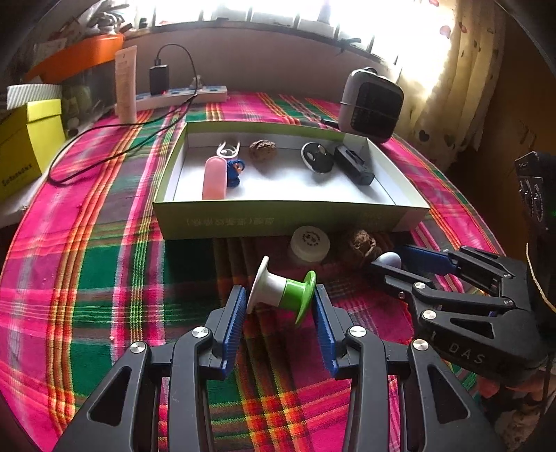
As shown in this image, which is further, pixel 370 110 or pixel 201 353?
pixel 370 110

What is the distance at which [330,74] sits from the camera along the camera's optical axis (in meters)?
0.524

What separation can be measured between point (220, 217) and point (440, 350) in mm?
146

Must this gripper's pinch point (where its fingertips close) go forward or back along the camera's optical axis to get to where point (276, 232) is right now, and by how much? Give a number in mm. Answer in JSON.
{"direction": "forward", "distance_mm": 27}

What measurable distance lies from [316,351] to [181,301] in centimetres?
8.6

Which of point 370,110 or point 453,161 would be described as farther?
point 453,161

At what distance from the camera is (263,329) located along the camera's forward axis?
11.7 centimetres

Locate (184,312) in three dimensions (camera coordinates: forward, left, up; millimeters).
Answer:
(114, 56, -45)

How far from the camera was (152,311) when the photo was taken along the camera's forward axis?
109 mm

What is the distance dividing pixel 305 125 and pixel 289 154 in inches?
5.22

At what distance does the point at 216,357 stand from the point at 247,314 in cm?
5.4

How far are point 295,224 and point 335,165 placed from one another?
139 millimetres

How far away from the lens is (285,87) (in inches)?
21.02

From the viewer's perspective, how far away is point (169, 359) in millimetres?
63

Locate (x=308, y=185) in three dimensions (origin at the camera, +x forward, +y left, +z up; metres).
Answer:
(0.213, -0.031, 0.052)

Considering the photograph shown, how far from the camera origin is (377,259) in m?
0.142

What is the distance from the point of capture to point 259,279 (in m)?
0.103

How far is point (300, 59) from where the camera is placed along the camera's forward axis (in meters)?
0.475

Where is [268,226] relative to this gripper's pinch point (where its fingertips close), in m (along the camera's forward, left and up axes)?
(0.019, 0.007, 0.042)

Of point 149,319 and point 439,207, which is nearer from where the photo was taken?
point 149,319

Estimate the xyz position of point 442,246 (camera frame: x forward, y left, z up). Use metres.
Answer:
(0.200, -0.195, -0.012)

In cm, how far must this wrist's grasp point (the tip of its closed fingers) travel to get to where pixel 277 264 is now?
2.3

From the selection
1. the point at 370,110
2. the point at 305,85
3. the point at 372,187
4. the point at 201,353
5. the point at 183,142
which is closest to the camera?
the point at 201,353

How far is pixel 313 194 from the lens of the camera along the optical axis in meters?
0.205

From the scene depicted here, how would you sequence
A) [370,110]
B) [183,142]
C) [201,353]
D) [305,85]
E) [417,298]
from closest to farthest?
[201,353] → [417,298] → [183,142] → [370,110] → [305,85]

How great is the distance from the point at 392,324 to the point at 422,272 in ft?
0.204

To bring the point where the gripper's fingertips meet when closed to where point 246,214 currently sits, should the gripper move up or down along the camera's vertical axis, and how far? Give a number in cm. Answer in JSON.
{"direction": "up", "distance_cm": 4.9}
